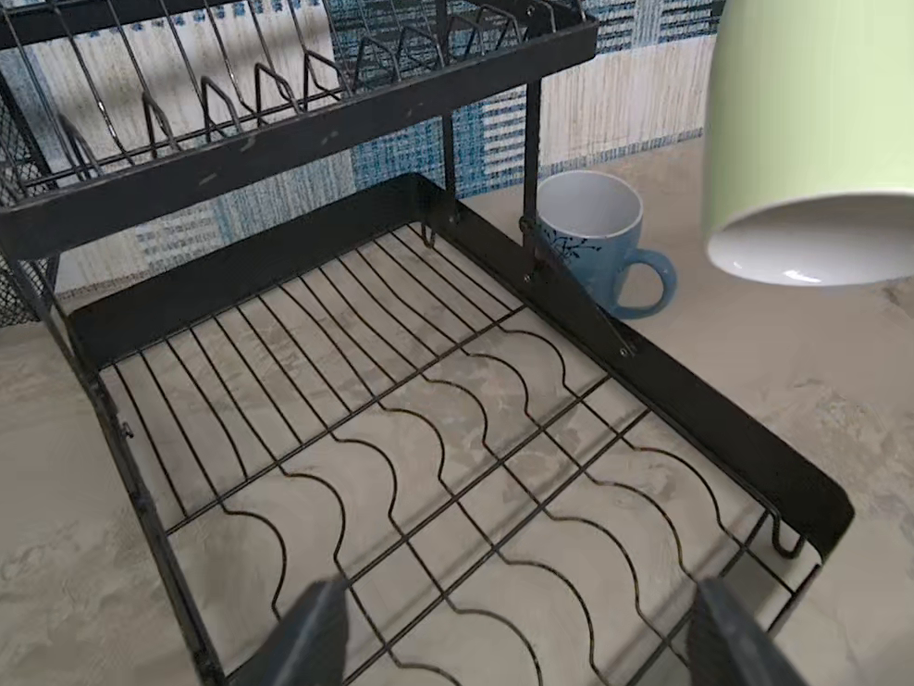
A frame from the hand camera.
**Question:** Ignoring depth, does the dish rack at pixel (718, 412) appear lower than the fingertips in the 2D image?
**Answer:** No.

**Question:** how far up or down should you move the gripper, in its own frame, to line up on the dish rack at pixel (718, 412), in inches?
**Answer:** Shift 6.5 inches down.

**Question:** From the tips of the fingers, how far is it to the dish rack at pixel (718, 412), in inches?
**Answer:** Estimated at 12.6 inches.

